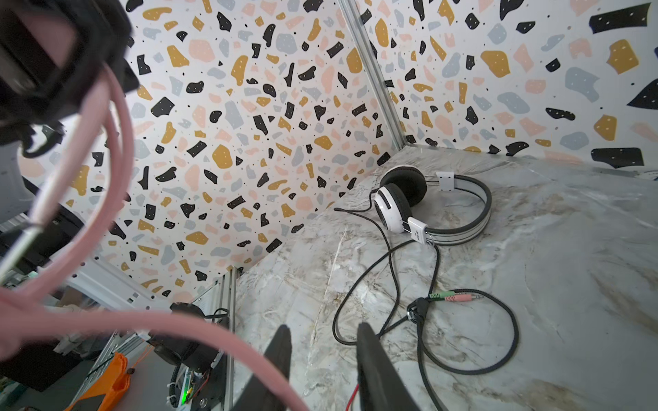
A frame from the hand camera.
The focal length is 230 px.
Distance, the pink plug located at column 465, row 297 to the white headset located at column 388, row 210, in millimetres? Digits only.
187

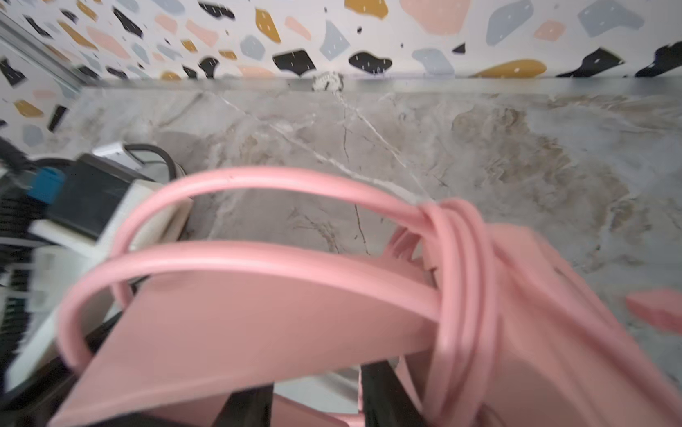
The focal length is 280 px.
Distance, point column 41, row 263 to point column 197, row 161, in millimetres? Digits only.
237

